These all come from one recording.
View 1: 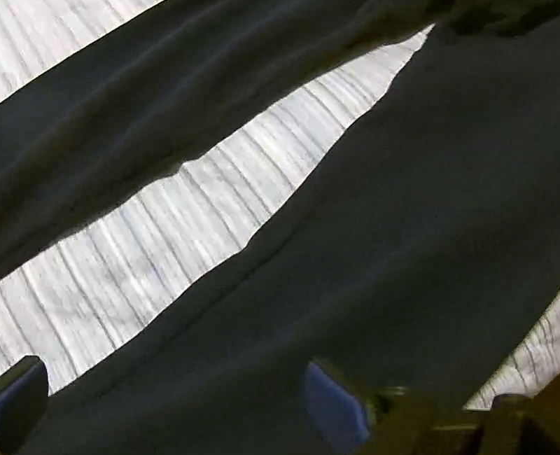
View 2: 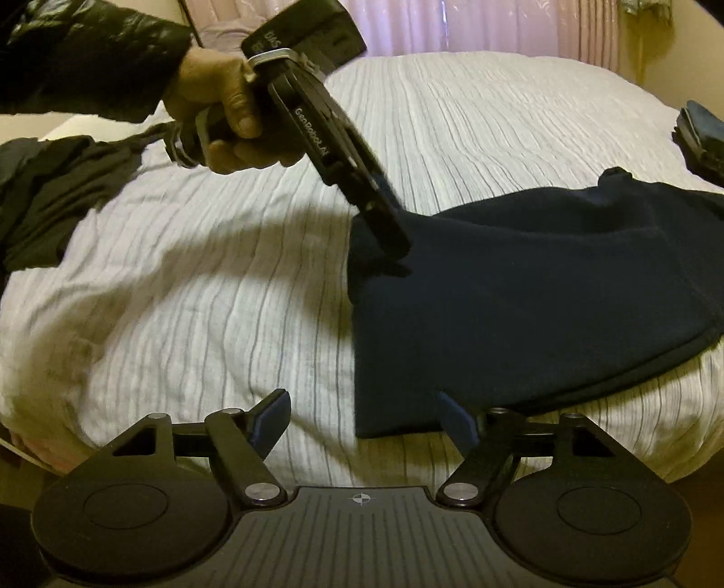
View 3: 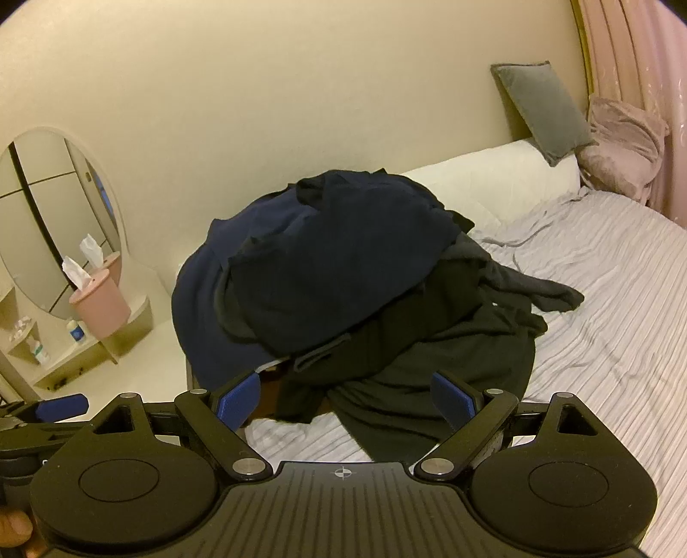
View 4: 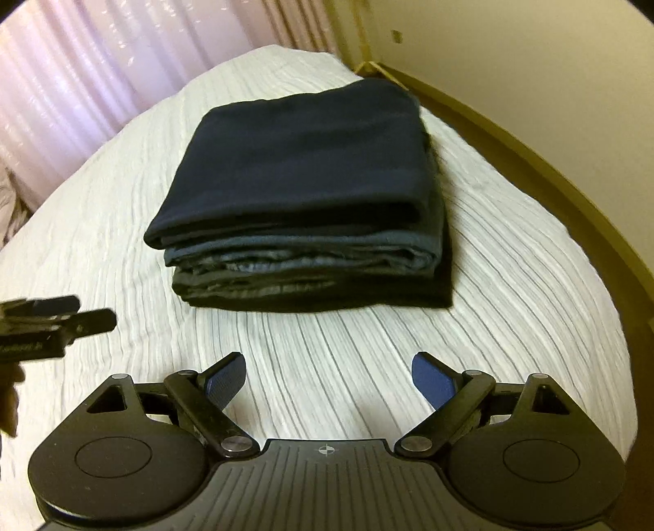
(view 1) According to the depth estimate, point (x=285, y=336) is 294 millimeters from the camera.
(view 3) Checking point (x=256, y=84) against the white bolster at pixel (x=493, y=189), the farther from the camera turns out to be the white bolster at pixel (x=493, y=189).
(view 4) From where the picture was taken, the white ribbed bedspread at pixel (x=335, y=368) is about 294 millimeters away.
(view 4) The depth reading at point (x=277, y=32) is 1128 millimeters.
